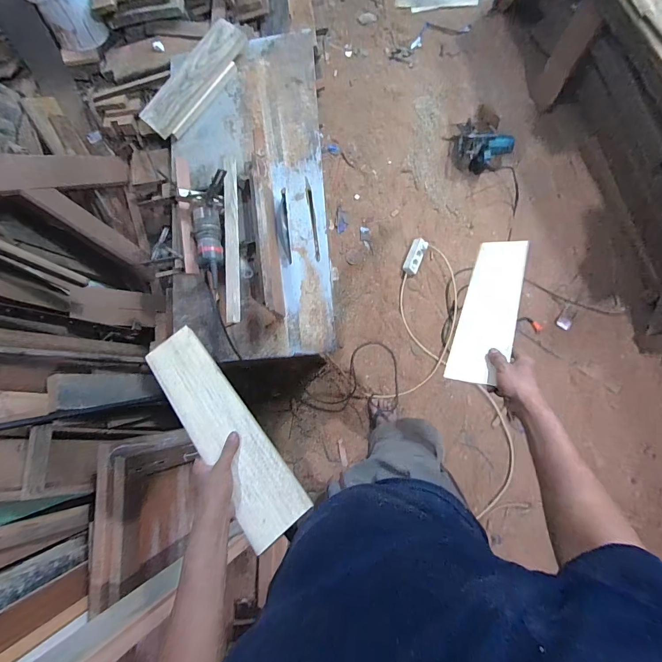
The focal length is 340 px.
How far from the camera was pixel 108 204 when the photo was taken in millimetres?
1382

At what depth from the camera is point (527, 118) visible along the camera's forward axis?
158.6 centimetres

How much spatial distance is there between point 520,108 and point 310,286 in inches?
55.95

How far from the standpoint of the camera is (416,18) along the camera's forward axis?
1.808 metres

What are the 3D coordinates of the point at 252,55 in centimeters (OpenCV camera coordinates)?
(-27.2, -95.3, 117.6)

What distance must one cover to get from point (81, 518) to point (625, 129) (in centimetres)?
235.0

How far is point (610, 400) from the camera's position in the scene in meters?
1.407

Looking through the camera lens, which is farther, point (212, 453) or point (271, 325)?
point (271, 325)

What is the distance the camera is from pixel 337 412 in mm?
1467

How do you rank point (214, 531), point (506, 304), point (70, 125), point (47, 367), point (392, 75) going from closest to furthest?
point (214, 531) → point (506, 304) → point (47, 367) → point (70, 125) → point (392, 75)

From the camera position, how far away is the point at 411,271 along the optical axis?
4.941ft

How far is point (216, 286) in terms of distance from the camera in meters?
1.000

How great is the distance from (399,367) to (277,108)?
1079 mm

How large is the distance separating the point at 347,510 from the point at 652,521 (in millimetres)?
1601

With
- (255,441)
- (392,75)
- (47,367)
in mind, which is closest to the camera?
(255,441)

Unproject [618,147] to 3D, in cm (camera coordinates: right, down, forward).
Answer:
(117.0, -74.5, 138.5)

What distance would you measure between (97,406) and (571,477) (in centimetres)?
123.2

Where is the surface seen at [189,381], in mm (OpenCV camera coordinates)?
(-279, 99, 672)

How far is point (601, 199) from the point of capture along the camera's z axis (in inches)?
58.46

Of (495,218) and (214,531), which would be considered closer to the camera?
(214,531)

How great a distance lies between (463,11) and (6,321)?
97.15 inches

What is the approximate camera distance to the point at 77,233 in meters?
1.212

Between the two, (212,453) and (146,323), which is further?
(146,323)
